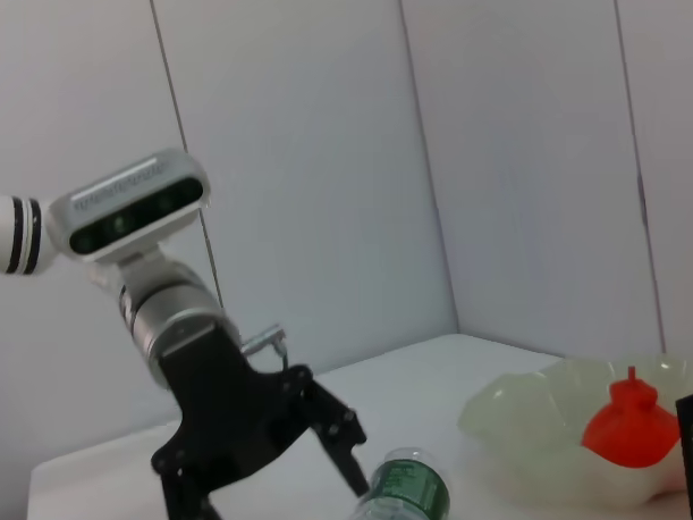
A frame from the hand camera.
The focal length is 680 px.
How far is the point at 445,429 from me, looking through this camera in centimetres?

~68.1 cm

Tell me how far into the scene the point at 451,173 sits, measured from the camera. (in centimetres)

~96.0 cm

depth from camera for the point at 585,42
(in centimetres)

~67.7 cm

